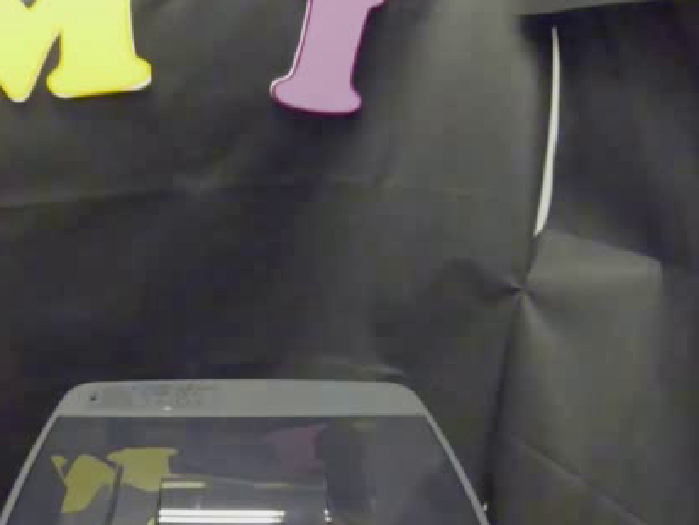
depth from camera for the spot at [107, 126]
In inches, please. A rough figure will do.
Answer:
22
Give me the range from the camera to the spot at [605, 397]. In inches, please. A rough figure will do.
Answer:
25
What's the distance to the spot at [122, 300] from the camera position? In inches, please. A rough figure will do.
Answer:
25
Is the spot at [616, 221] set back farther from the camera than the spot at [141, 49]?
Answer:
yes
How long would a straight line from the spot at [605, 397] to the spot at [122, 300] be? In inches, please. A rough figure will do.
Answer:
25
